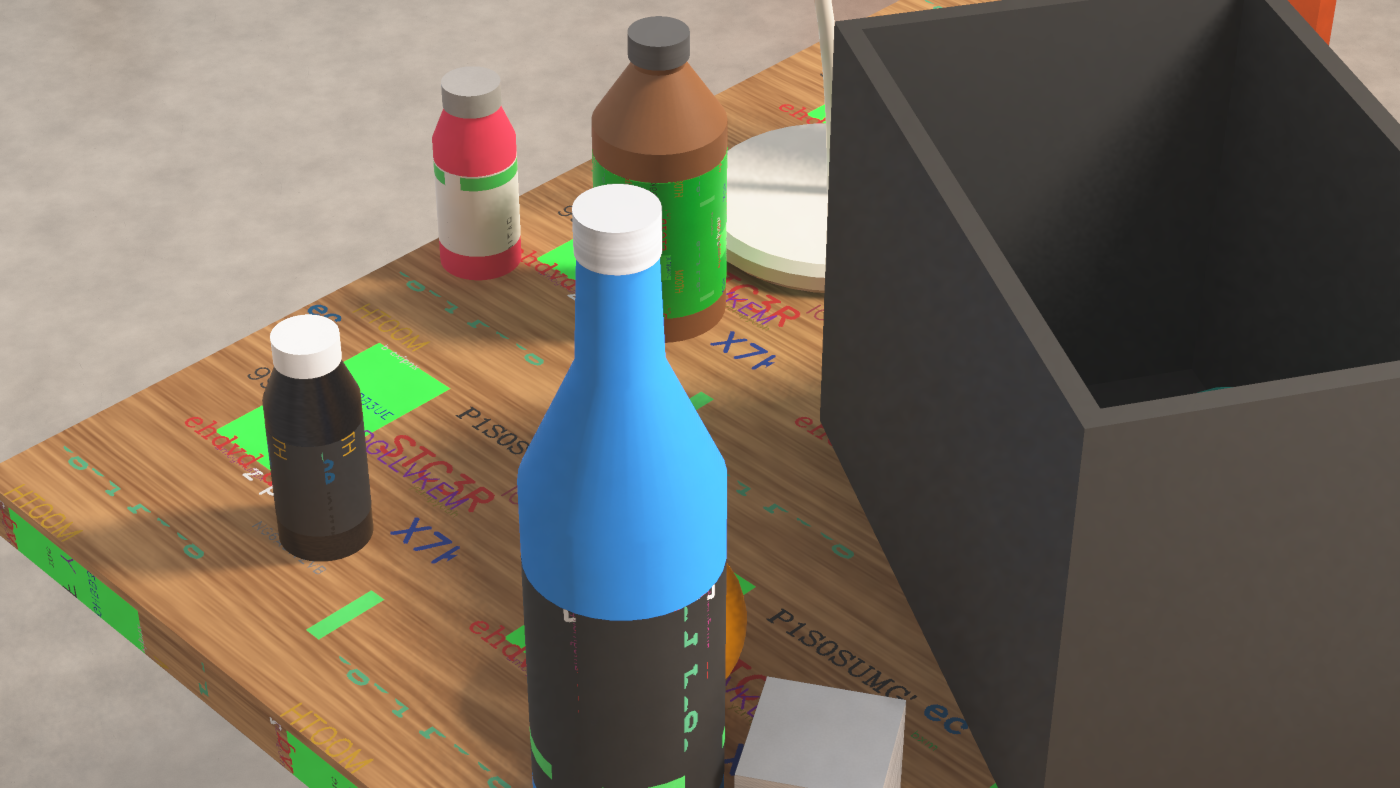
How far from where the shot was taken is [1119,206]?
4.062 feet

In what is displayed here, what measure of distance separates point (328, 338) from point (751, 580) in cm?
21.8

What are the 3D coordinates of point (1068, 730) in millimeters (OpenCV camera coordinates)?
(141, 129, 1008)

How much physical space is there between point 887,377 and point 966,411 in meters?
0.108

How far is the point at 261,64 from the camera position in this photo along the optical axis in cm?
303.9

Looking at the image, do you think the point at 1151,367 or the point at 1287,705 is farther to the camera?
the point at 1151,367

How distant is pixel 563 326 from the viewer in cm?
134.4

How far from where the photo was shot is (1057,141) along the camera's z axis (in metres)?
1.206

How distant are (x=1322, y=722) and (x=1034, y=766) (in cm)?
11.7

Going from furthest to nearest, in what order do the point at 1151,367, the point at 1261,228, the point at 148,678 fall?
the point at 148,678, the point at 1151,367, the point at 1261,228

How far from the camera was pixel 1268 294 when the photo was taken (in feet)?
3.965

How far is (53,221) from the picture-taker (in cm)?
277.5

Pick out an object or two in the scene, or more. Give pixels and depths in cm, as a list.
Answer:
- bottle (316, 443): 115.6 cm

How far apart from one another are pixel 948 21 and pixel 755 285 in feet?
0.847

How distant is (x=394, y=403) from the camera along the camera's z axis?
50.86 inches

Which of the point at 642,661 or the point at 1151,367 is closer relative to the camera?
the point at 642,661

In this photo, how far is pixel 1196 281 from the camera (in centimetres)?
127.8

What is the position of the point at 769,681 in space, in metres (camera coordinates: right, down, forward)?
(0.028, 0.115, 1.052)
